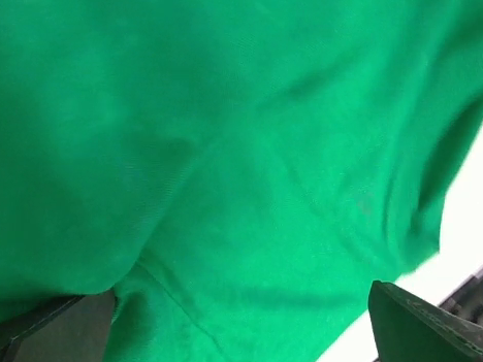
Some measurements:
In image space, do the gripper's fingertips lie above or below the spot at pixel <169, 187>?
In the frame, the gripper's fingertips are below the spot at pixel <169, 187>.
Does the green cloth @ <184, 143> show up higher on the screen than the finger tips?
Yes.
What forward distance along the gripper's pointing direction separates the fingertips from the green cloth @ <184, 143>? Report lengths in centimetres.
Looks like 2.7 cm.
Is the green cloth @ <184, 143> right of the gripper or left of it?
Left, I think.
